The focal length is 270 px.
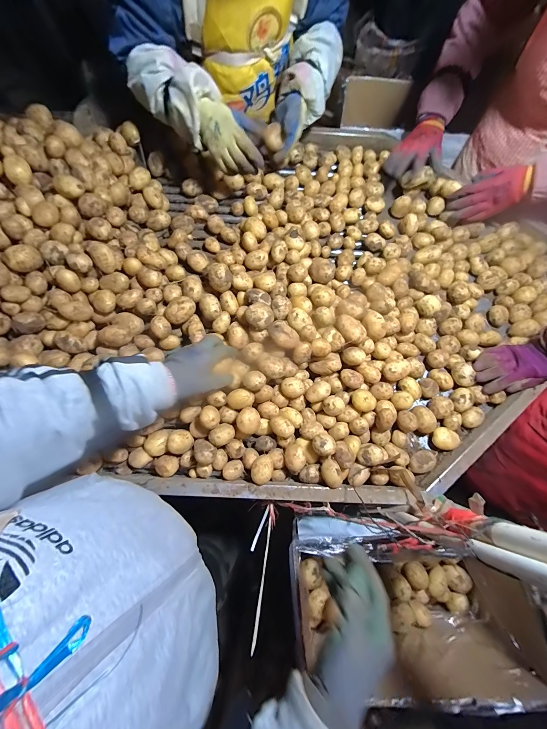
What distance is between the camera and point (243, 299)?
639 millimetres

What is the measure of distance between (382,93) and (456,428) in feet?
3.58

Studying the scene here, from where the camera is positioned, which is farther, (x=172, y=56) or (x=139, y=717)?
(x=172, y=56)

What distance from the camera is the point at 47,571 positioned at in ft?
0.64

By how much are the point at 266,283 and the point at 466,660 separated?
831mm

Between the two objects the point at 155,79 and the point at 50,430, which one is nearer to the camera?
the point at 50,430

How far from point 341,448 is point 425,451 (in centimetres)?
19.8

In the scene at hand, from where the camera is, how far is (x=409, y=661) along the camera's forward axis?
510 millimetres

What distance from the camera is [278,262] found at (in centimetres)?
66.2

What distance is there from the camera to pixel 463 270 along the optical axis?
0.69m

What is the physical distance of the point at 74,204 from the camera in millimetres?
614

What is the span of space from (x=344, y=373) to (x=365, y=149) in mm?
712

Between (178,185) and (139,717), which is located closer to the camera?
(139,717)

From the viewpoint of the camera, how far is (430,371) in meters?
0.62

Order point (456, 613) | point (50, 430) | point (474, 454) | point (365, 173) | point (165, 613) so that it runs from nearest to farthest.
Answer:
point (165, 613), point (50, 430), point (474, 454), point (456, 613), point (365, 173)

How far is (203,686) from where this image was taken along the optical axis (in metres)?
0.35

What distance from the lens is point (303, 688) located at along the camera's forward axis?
288mm

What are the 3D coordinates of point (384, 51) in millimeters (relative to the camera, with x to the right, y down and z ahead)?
(465, -1310, 1134)

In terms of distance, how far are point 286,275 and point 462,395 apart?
18.71 inches

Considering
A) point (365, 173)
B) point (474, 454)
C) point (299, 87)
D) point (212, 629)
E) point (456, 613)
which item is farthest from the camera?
point (365, 173)

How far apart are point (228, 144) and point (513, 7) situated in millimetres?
644

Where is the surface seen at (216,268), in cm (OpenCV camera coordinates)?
(-12.4, -21.0, 59.0)

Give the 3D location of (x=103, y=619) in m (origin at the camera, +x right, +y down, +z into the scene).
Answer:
(-0.128, 0.193, 0.205)
